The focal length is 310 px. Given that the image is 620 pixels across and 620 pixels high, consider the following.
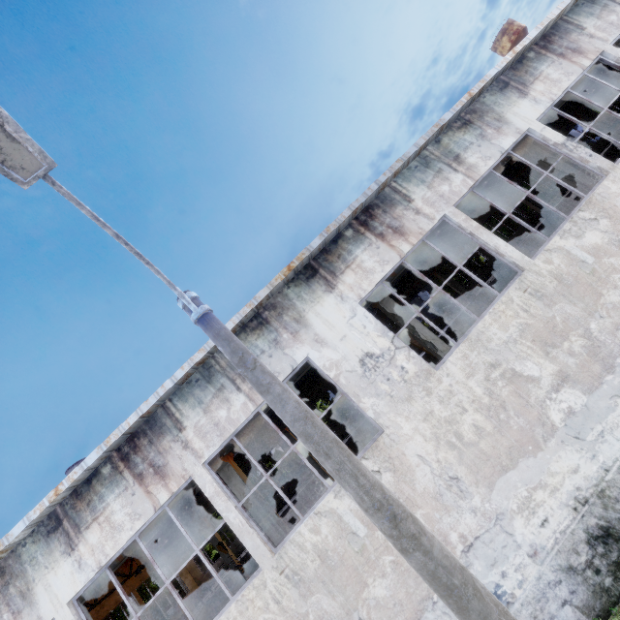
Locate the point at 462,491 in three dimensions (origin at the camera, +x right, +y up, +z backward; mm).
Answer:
(3445, -4102, -7000)

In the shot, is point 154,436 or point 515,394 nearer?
point 515,394

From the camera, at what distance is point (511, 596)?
639 cm

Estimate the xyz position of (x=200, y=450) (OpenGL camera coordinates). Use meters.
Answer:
(-2.75, -3.53, -7.75)

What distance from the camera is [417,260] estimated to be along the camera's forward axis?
25047mm

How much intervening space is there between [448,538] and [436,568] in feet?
16.4

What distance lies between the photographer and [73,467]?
73.6 metres

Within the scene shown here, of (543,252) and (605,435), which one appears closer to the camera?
(605,435)

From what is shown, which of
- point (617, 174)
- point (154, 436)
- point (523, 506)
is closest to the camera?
point (523, 506)

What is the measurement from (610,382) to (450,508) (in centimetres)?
485

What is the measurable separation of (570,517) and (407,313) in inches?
261

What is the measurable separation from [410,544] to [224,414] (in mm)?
5912

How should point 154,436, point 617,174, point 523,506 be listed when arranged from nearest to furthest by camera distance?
point 523,506, point 154,436, point 617,174

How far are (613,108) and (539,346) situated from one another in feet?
170

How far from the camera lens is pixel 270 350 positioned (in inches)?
328

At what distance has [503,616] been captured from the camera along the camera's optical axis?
280 cm

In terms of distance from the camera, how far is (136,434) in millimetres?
8008

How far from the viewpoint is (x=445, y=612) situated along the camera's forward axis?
641 cm

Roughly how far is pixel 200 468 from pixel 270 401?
548cm

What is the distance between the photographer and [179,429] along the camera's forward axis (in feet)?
26.1

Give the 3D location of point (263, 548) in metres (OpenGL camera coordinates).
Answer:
(-1.04, -5.41, -7.03)

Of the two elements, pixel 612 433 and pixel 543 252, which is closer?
pixel 612 433

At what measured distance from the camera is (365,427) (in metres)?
24.5
